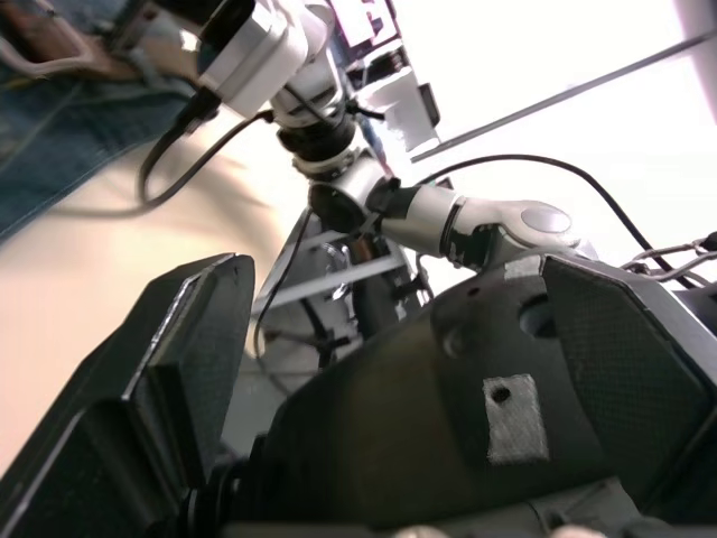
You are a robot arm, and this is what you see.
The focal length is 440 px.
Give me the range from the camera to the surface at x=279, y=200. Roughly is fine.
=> Approximately 43 cm.
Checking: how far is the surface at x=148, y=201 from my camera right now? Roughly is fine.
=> Approximately 28 cm.
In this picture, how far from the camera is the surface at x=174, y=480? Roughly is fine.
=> Approximately 7 cm.
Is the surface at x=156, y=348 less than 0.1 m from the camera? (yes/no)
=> Yes.
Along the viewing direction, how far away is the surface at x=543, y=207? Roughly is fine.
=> Approximately 38 cm.
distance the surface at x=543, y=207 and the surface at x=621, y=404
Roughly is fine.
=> Approximately 34 cm.
